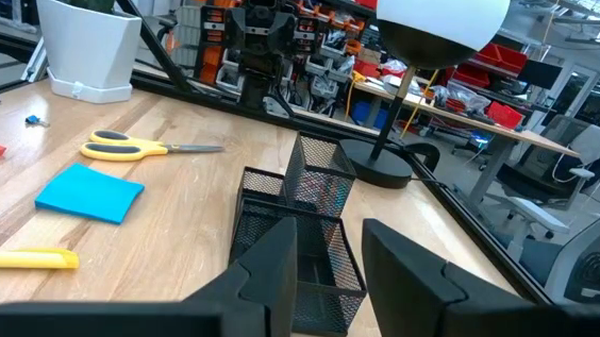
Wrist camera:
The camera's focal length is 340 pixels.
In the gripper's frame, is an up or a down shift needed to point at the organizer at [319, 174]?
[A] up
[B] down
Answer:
[B]
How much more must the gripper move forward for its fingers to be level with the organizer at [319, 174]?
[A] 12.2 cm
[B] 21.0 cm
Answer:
[B]
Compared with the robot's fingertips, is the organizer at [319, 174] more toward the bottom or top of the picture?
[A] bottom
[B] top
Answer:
[B]
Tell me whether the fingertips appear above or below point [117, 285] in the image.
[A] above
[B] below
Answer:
[A]
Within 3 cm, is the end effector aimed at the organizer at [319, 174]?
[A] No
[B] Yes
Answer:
[A]
